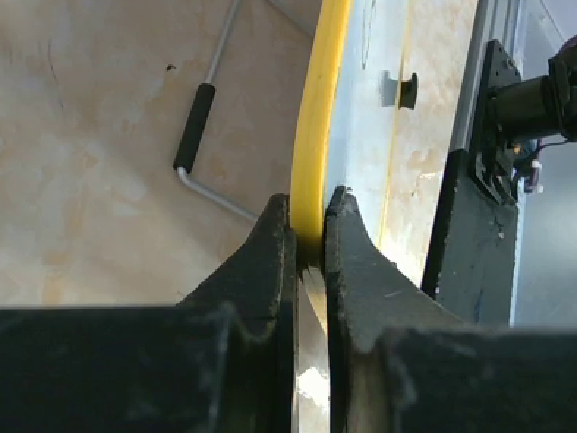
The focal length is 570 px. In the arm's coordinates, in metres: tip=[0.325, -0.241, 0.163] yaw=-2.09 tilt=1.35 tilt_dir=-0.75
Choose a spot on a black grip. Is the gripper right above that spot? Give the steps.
Black grip: at (204, 98)
Spot straight below the gripper: (76, 269)
Offset right in the image: about 0.058 m
Offset up in the image: about 0.101 m
Image right, in the arm's axes = (cos(yaw), sin(yaw)) = (cos(-2.09), sin(-2.09)) = (-0.496, -0.868)
Image up, in the arm's axes = (-sin(yaw), cos(yaw)) = (0.868, -0.496)
Move = offset right * image right + offset up * image up = 0.058 * (-0.496, -0.868) + 0.101 * (0.868, -0.496) = (0.059, -0.100) m
Target = tip + move = (0.325, -0.241) + (0.059, -0.100) = (0.384, -0.341) m
Length of the move = sqrt(0.059^2 + (-0.100)^2) = 0.116 m
Lined up (within 0.02 m)? 0.116 >= 0.02, so no
